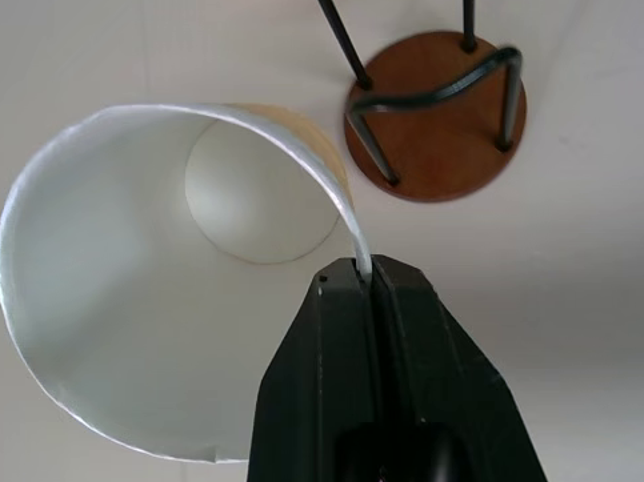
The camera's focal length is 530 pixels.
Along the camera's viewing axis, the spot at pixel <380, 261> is 9 cm out.
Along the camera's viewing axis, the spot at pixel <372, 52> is 33 cm out.
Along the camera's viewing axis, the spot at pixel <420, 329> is 7 cm out.
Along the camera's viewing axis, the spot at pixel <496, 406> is 6 cm out.
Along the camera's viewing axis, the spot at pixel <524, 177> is 29 cm out.
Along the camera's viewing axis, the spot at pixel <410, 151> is 30 cm out.
